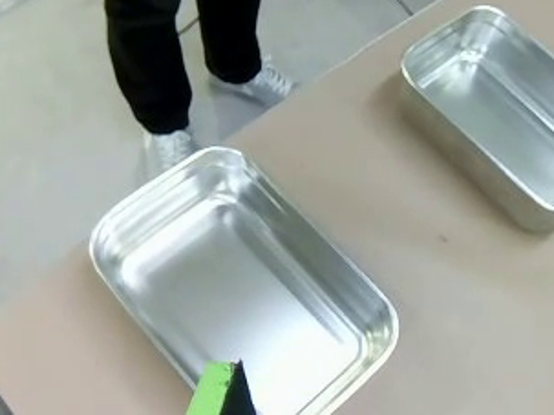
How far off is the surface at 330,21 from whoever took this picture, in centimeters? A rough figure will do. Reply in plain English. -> The surface at 330,21 is at a depth of 175 cm.
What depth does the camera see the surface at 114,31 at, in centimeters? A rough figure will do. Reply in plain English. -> The range from the camera to the surface at 114,31 is 120 cm.
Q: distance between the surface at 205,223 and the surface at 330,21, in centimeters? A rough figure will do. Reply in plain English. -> Between the surface at 205,223 and the surface at 330,21, the distance is 138 cm.
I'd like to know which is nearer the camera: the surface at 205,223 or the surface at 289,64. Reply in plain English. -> Between the surface at 205,223 and the surface at 289,64, the one closer to the camera is the surface at 205,223.
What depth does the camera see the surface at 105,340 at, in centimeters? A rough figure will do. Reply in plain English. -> The surface at 105,340 is at a depth of 45 cm.
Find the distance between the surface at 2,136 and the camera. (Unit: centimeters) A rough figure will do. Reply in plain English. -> The surface at 2,136 appears at a camera distance of 155 cm.
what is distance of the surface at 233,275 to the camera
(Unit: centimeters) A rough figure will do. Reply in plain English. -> Along the camera's viewing axis, the surface at 233,275 is 47 cm out.
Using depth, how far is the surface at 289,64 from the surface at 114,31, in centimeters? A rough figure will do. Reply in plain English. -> From the surface at 289,64 to the surface at 114,31 it is 58 cm.
